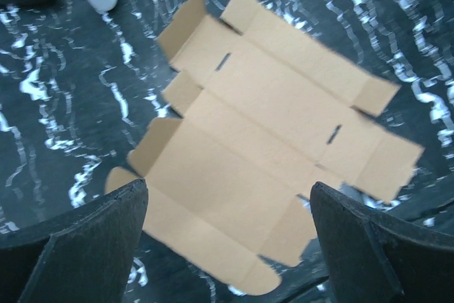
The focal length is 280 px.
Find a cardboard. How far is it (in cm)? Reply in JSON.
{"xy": [273, 133], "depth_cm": 35.8}
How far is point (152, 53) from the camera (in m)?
0.359
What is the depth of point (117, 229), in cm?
11.0
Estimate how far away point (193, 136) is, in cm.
35.0
